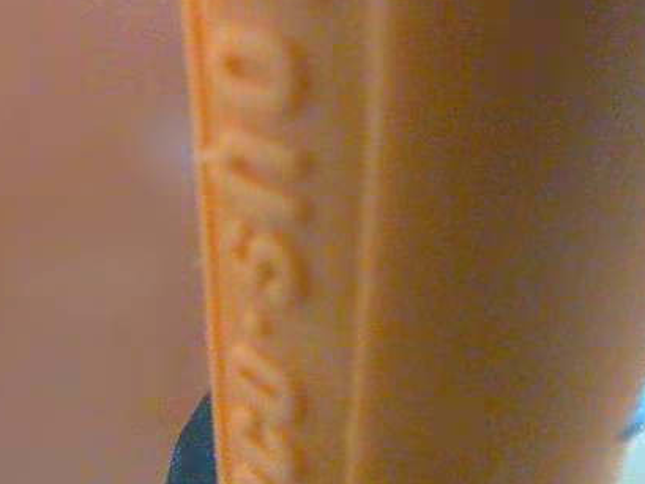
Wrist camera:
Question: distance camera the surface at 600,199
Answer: The surface at 600,199 sits about 1.8 in away.

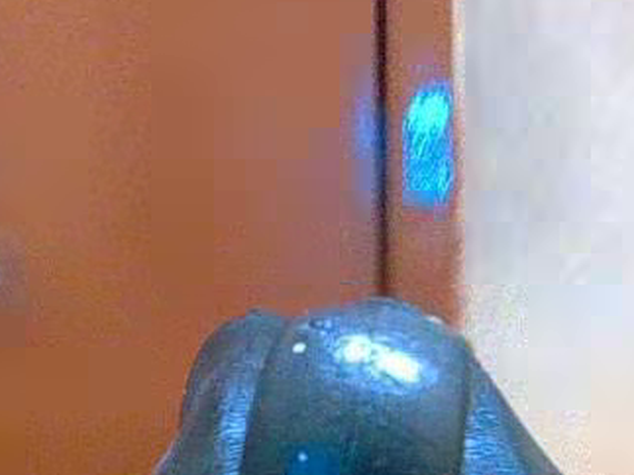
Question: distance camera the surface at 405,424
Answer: The surface at 405,424 sits about 2.3 in away.

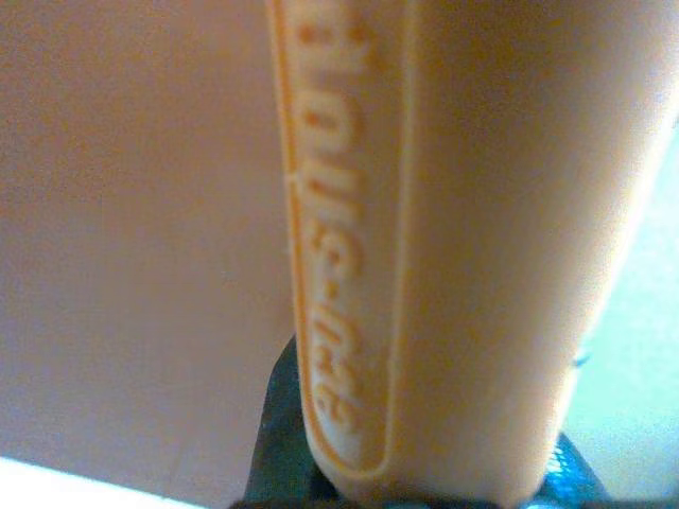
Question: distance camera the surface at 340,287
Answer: The surface at 340,287 sits about 2.3 in away.

